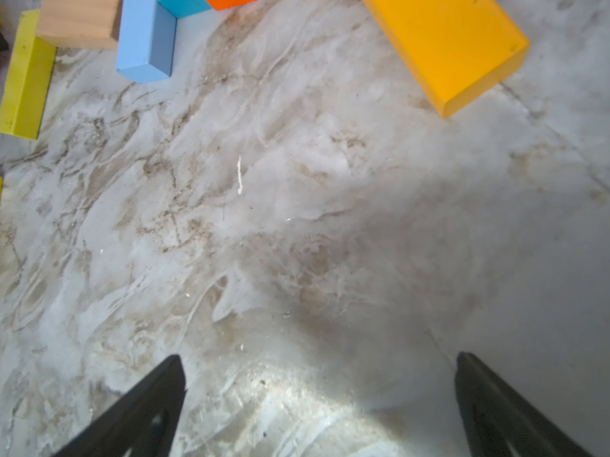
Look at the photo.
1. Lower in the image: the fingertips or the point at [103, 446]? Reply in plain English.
In the image, the point at [103, 446] appears lower than the fingertips.
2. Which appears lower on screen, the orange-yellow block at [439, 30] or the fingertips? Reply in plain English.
In the image, the fingertips appear lower than the orange-yellow block at [439, 30].
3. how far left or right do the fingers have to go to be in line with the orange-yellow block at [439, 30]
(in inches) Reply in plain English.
With respect to the gripper tips, the lateral displacement of the orange-yellow block at [439, 30] is 1.6 in right.
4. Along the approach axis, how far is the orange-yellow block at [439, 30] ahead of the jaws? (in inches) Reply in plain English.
The orange-yellow block at [439, 30] lies ahead of the gripper tips, along the gripper axis, by 2.0 in.
